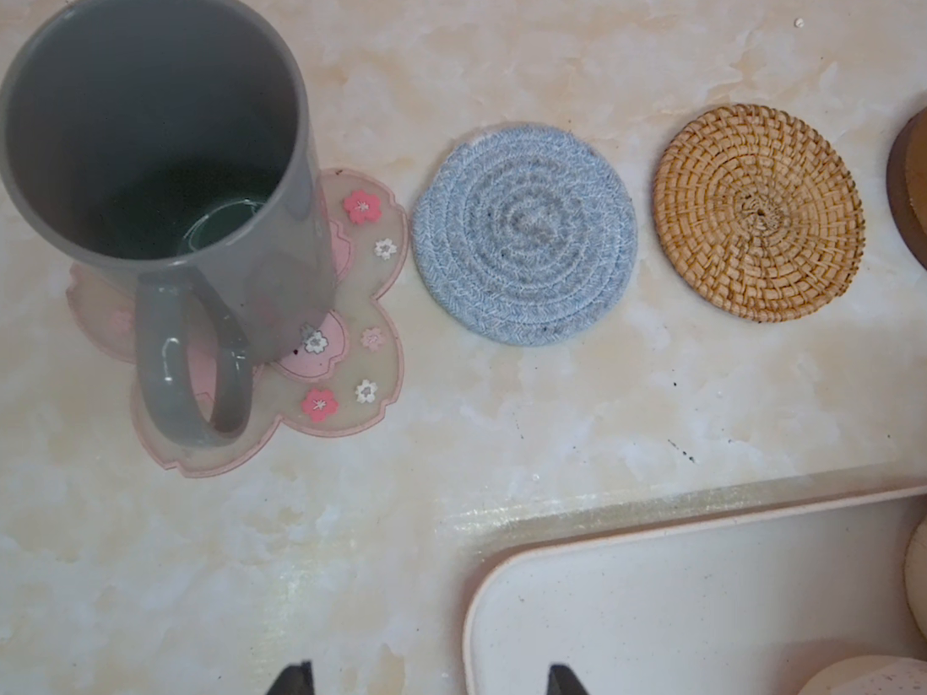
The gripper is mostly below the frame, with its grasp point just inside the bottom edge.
The gripper is lined up with the grey-blue coaster at (525, 232) once it moves 1.8in right and 0.8in up.
The gap between the jaw tips and the flower coaster at (331, 363) is about 6.9in.
